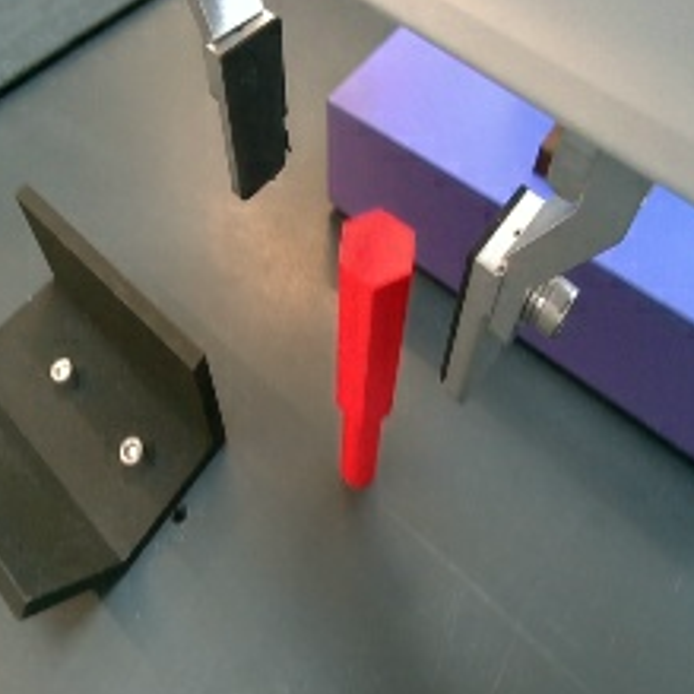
<question>Is pixel 594,581 further back in the scene than pixel 172,118?</question>
<answer>nope</answer>
<question>Is pixel 686,312 further back in the scene than pixel 397,45?</question>
<answer>nope</answer>
<question>Is pixel 613,486 further back in the scene than pixel 327,217?</question>
<answer>nope</answer>
